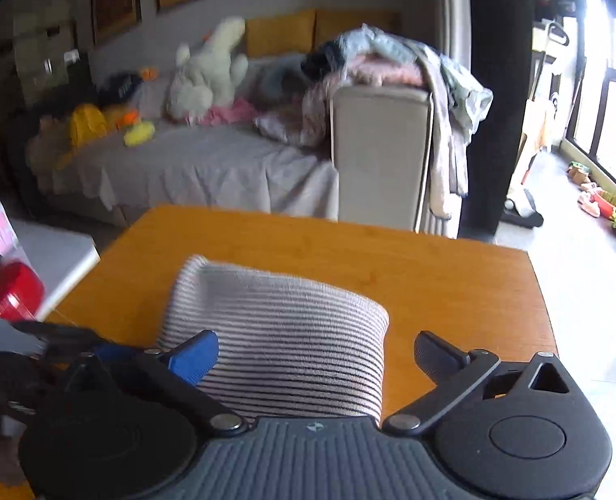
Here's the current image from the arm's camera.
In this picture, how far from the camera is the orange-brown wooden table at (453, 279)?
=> 30.2 centimetres
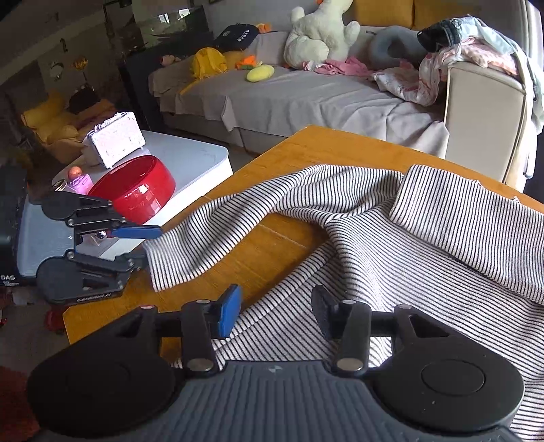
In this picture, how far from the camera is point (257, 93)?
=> 110.2 centimetres
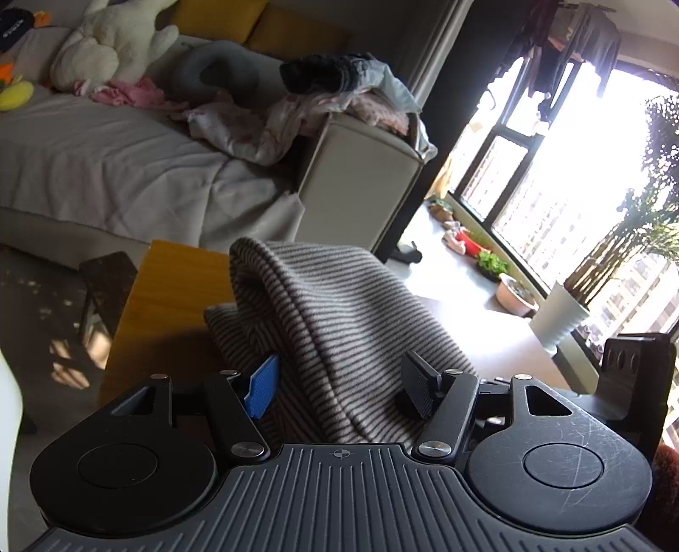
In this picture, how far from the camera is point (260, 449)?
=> 6.1 centimetres
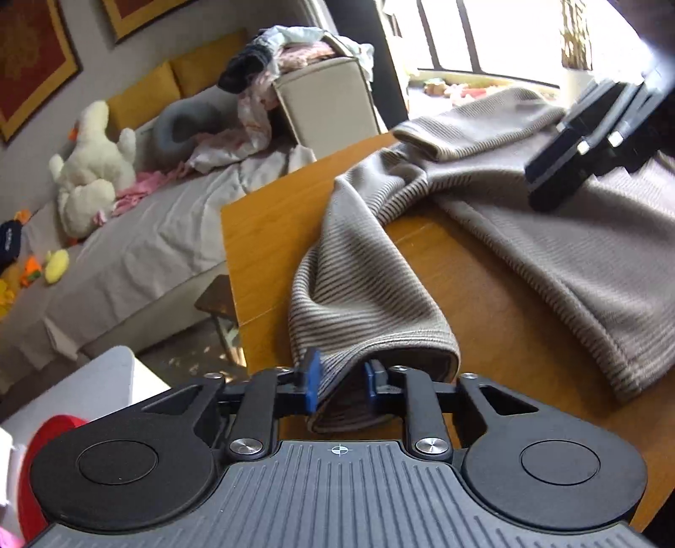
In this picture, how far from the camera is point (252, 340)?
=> 22.7 centimetres
